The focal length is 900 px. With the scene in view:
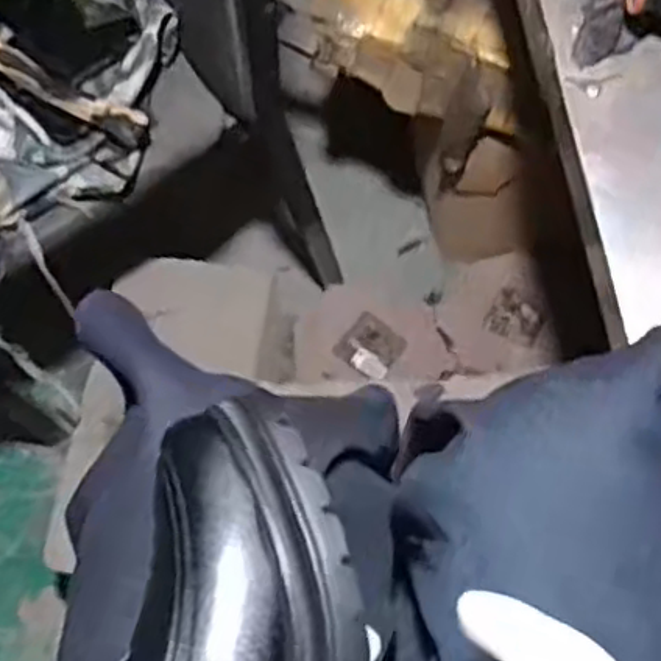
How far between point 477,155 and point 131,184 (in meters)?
0.409

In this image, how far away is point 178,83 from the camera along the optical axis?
0.981 m

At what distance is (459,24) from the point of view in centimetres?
96.5

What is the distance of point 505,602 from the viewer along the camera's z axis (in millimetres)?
340

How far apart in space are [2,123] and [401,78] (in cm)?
40.5

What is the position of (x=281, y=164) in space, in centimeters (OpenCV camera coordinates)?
(-5.5, -20.5, 115.1)

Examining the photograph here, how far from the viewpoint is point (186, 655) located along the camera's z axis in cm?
30.8

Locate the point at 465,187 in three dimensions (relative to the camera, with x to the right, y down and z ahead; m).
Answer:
(0.169, -0.175, 1.108)

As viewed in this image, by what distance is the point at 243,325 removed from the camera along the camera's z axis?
3.823 ft

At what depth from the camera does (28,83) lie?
920 millimetres

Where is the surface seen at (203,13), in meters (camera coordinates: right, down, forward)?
(-0.114, -0.297, 0.891)

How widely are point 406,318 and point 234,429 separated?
0.963 meters

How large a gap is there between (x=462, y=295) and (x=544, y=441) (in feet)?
2.945

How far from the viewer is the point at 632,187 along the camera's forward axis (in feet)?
1.947

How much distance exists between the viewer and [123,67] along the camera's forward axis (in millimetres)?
932

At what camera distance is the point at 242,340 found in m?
1.166
